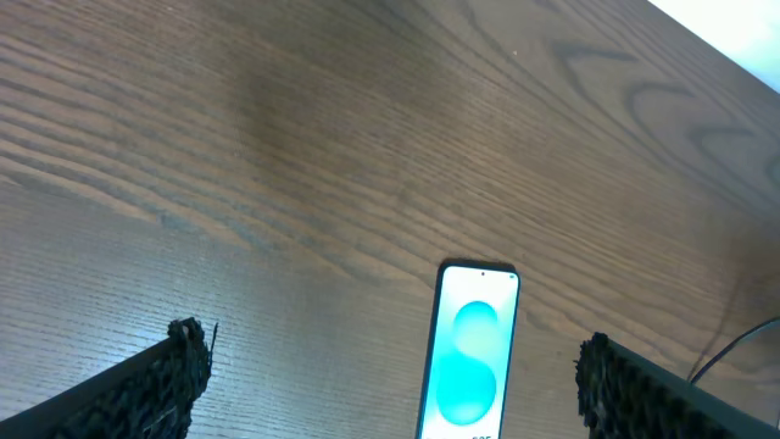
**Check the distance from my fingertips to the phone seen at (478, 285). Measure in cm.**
~24.0 cm

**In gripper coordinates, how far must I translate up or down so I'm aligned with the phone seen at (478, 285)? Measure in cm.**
down: 11.9 cm

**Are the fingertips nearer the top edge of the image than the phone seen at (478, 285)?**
no

